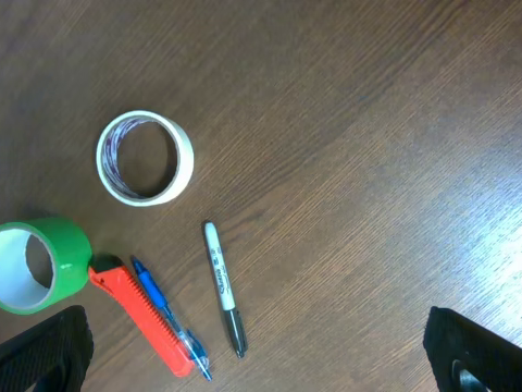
<question>I need the distance between the fingertips and the orange cutter. Answer in a sentence.</question>
<answer>I estimate 30.5 centimeters.</answer>
<question>how far forward along the gripper's pointing direction is the white tape roll @ x=144, y=156 relative to the finger tips
Answer in a sentence.</question>
<answer>It's 27.2 centimeters.</answer>
<question>Tell me the sideways distance I'd have to cover to line up with the black marker. Tell me briefly.</question>
<answer>From here, 3.8 centimeters left.</answer>
<question>Are my fingertips within 20 centimeters of the blue pen? Yes or no?</question>
<answer>no</answer>
<question>How far does the hand have to reach forward to get level with the black marker? Tell me briefly.</question>
<answer>20.4 centimeters forward.</answer>
<question>Suppose you drive the end effector forward by 10 centimeters. Would you still come up short of the green tape roll @ x=30, y=265? Yes or no?</question>
<answer>yes</answer>
